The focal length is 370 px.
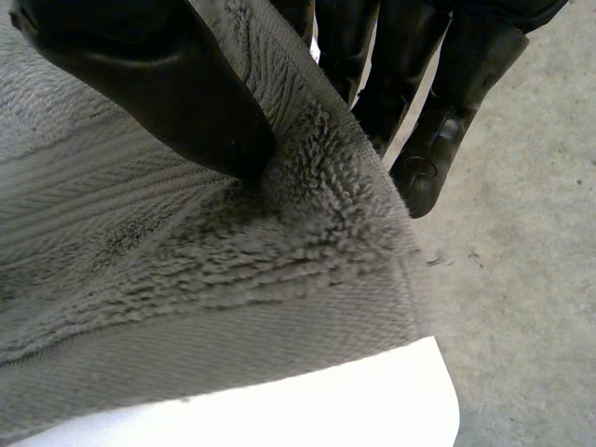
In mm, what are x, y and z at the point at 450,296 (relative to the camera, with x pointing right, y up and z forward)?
(248, -122, 583)

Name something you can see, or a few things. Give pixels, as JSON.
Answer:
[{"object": "cloth", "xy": [187, 271]}]

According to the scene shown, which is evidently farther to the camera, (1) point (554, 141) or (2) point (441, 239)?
(2) point (441, 239)

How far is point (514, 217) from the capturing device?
1.701 ft

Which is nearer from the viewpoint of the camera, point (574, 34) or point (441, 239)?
point (574, 34)

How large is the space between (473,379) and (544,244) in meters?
0.241

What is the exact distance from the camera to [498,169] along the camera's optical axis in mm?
521

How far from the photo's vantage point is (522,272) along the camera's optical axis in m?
0.521

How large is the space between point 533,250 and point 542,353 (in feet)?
0.490

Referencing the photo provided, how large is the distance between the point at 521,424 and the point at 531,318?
6.64 inches

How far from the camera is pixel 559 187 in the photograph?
1.586 ft

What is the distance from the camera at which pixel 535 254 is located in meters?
0.510

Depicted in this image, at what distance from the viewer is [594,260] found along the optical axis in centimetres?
47.2

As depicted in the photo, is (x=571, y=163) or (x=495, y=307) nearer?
(x=571, y=163)

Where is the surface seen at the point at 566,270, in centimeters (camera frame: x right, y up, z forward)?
(36.7, -6.8, 49.1)

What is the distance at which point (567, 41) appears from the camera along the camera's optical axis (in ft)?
1.507

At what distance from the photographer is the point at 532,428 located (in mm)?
540

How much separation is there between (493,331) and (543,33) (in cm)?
42.2
